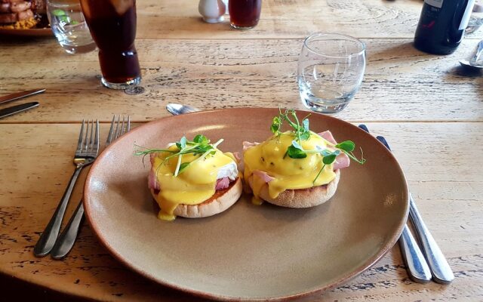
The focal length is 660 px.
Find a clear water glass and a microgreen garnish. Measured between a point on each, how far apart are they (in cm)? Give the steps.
Clear water glass: at (330, 71), depth ≈ 76.3 cm
Microgreen garnish: at (306, 136), depth ≈ 60.4 cm
Difference across the image ≈ 9.0 cm
Depth difference = 76.3 - 60.4 = 15.9 cm
Total distance = √(difference across the image² + depth difference²) = √(9.0² + 15.9²) = 18.3 cm
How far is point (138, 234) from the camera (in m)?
0.561
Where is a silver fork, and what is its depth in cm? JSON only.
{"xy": [79, 211], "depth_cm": 58.8}
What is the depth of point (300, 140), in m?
0.600
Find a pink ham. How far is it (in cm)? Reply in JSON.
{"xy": [341, 157], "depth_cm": 60.1}
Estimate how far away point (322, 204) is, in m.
0.597
